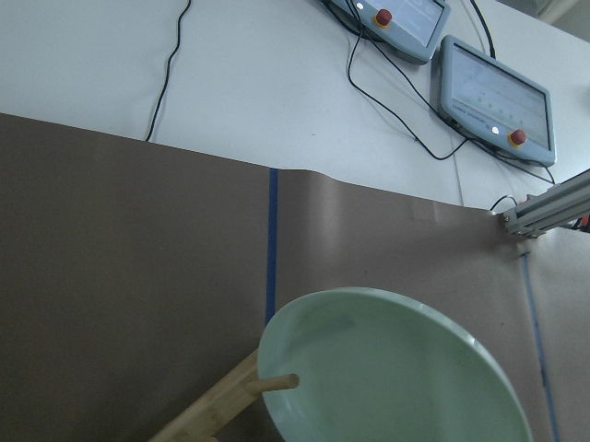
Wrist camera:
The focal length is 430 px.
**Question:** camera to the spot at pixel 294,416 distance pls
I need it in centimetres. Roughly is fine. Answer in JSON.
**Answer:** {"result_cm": 33}

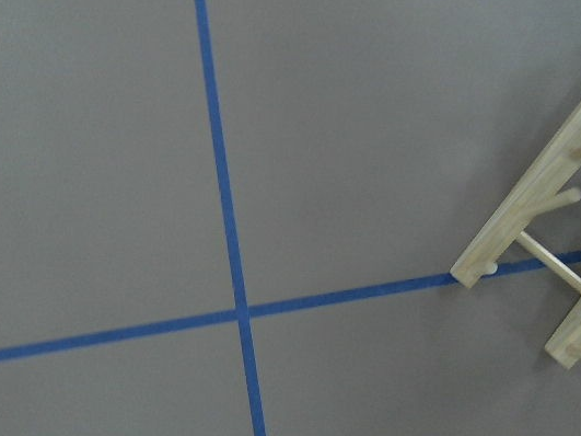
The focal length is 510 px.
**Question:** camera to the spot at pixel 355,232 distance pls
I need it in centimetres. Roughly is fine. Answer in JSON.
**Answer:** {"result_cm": 44}

